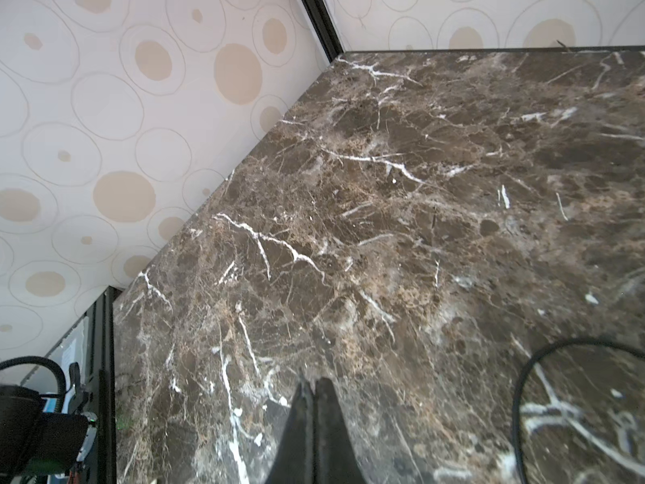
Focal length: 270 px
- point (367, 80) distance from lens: 489 millimetres.
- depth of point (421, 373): 225 millimetres.
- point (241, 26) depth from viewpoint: 535 millimetres.
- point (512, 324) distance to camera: 212 millimetres.
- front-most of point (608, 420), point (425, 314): Point (608, 420).
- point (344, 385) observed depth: 250 millimetres.
